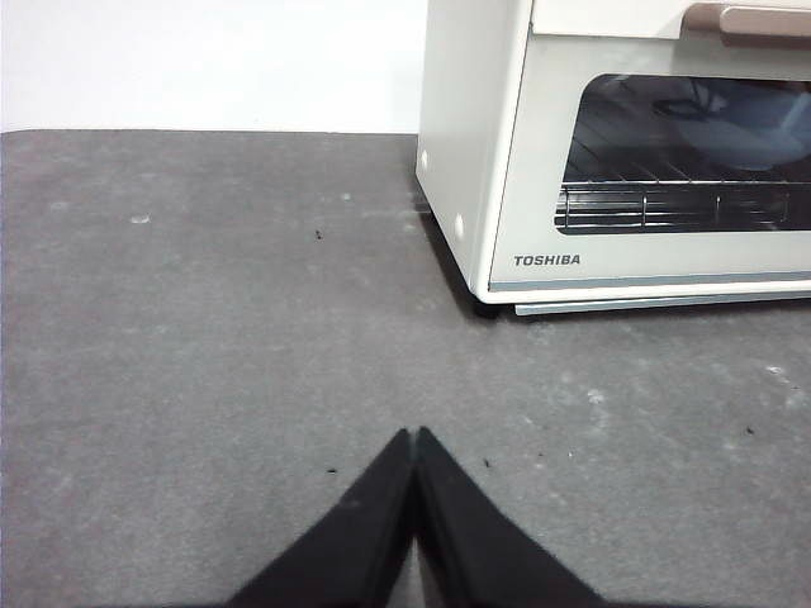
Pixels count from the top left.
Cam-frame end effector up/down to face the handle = up
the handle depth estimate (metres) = 0.25
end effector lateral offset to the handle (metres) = right by 0.14
